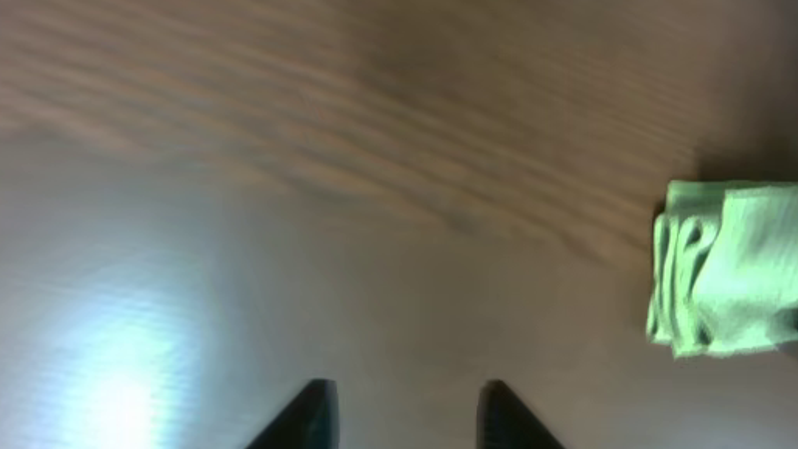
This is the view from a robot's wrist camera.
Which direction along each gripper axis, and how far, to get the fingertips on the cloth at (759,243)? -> 22.9 cm to the right, 7.9 cm down and 21.3 cm forward
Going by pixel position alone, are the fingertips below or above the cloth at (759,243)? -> below
